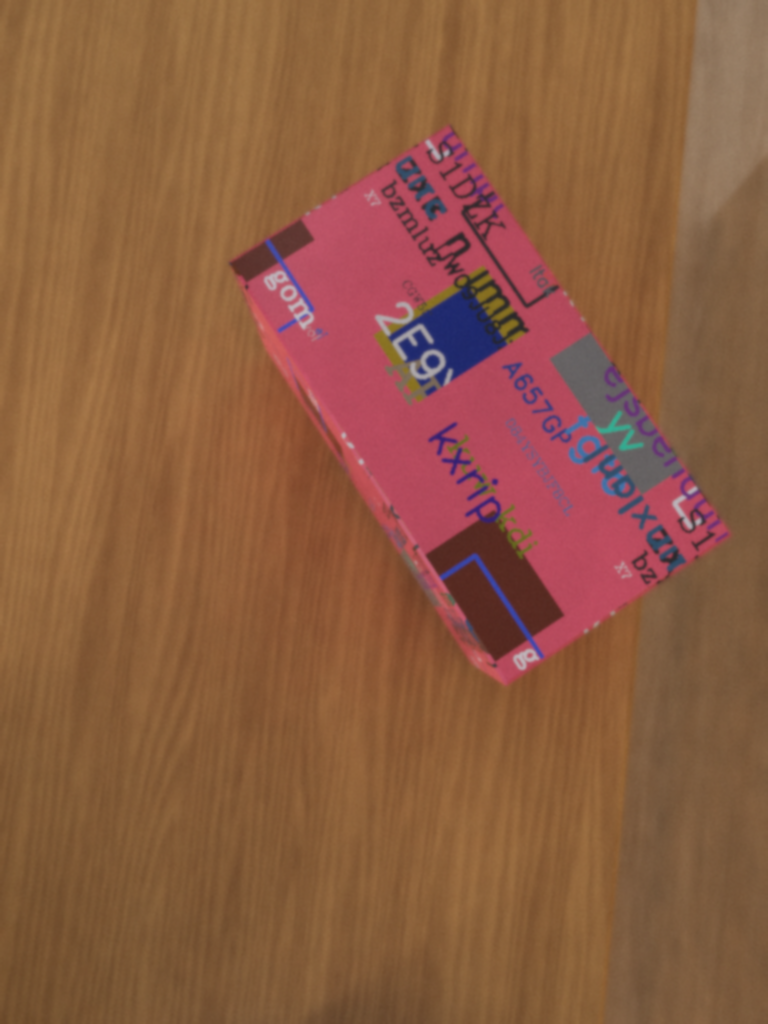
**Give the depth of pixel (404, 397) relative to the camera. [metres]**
about 0.214 m

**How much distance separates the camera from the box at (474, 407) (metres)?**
about 0.214 m

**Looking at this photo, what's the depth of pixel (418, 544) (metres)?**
about 0.211 m

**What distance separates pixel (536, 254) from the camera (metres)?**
about 0.218 m

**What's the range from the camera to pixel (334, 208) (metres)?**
about 0.218 m

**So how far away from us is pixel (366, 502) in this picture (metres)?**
about 0.288 m

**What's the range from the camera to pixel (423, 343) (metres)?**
about 0.216 m

